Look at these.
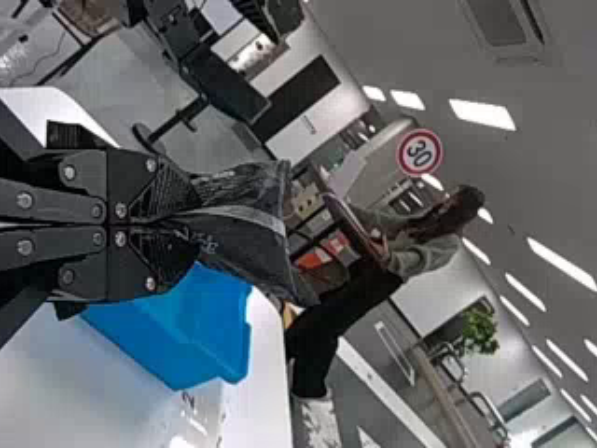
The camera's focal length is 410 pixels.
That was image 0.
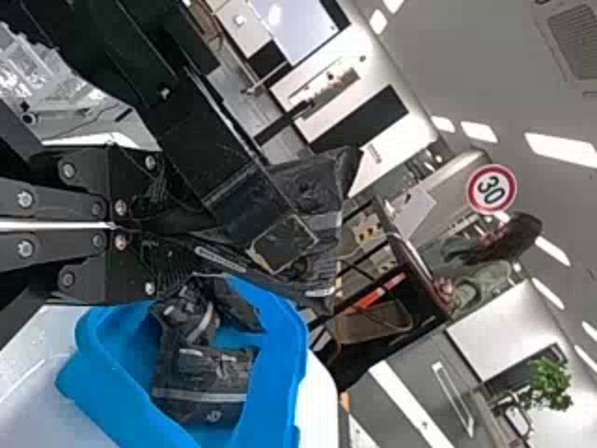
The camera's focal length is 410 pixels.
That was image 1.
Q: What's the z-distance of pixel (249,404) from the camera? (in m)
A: 0.49 m
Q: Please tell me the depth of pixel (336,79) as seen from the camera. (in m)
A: 6.24 m
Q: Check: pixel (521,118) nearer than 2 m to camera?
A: nope
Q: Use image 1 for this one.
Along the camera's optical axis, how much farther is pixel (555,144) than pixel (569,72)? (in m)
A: 0.88 m
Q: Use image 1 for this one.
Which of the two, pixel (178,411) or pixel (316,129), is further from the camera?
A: pixel (316,129)
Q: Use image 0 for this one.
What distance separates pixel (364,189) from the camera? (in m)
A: 5.62 m
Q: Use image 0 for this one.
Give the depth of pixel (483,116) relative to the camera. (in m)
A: 3.90 m
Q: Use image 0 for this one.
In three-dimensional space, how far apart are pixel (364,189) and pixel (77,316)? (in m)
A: 5.37 m
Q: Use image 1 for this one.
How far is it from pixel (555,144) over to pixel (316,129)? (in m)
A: 3.61 m
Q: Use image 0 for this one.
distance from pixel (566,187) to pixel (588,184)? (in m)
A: 0.32 m
